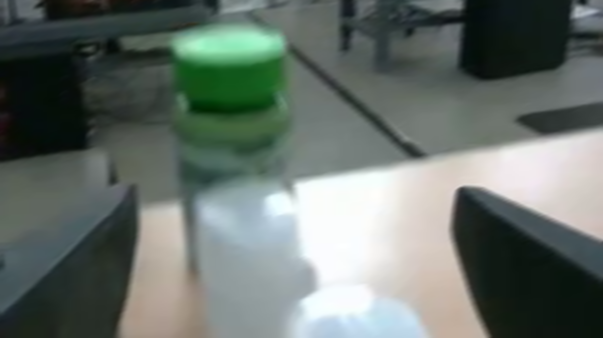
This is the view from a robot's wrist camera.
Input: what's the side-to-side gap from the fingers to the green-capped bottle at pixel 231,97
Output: 2.0 centimeters left
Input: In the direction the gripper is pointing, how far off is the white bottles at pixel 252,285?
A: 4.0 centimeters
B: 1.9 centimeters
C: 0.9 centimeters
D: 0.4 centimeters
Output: A
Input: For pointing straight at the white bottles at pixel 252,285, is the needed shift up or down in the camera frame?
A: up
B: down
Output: B
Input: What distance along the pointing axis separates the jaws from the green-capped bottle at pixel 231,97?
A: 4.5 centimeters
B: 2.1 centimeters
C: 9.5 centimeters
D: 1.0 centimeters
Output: C
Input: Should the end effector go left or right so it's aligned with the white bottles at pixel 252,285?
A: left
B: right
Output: A
